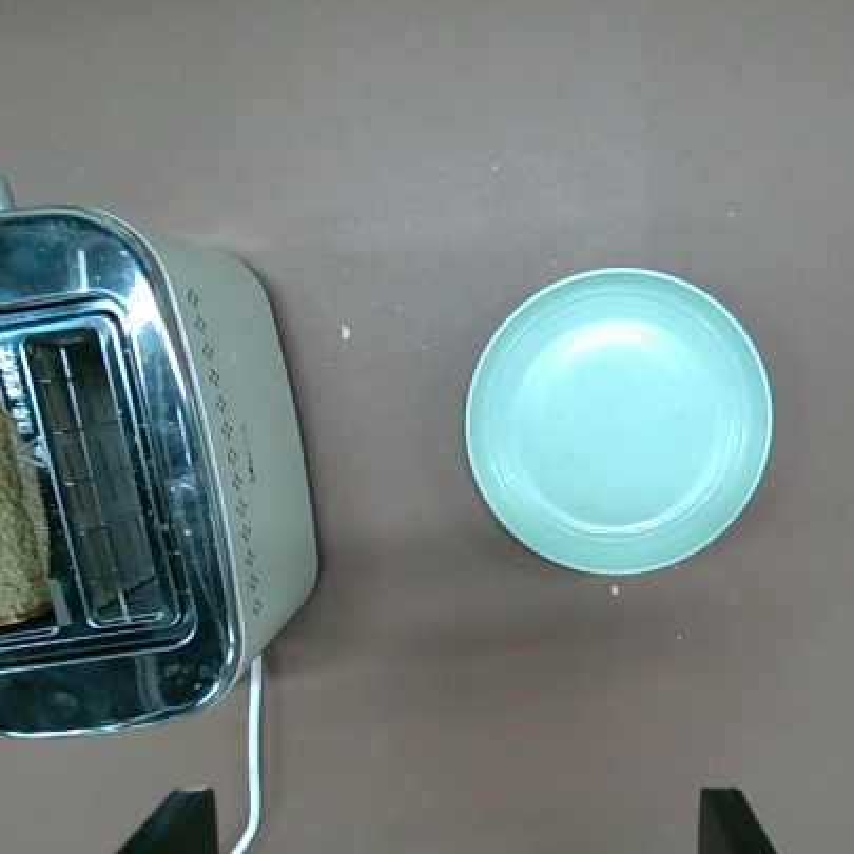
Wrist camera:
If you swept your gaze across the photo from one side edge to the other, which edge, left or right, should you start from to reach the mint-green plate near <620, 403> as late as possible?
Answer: Left
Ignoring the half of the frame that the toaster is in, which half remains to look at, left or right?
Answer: Right
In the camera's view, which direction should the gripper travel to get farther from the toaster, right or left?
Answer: Right
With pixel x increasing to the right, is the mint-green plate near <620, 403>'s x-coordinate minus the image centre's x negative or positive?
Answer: Positive
